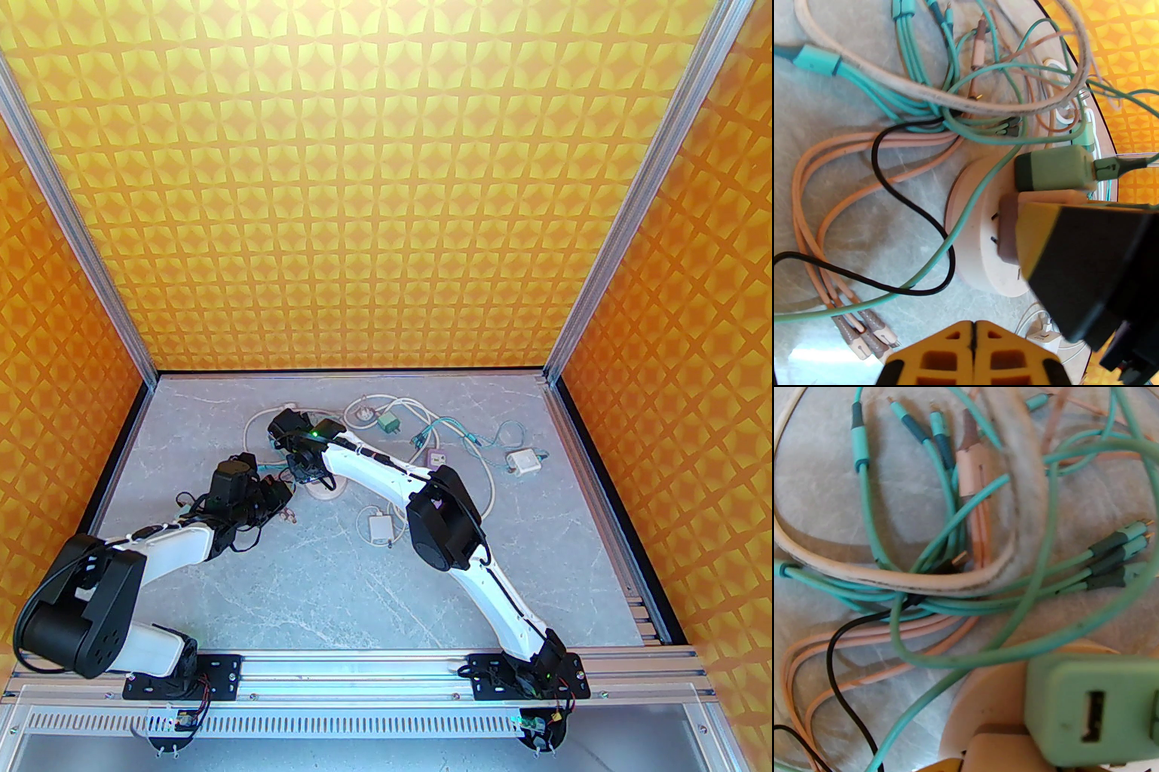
Laterally, the green plug at column 1104, row 707 lies away from the gripper tips by 2.1 cm to the right.
